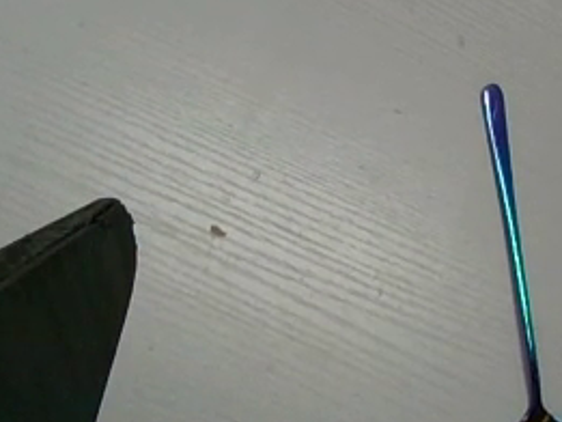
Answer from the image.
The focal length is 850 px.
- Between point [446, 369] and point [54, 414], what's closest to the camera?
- Point [54, 414].
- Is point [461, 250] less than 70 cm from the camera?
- Yes.
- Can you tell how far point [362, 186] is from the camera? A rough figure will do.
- About 39 cm.
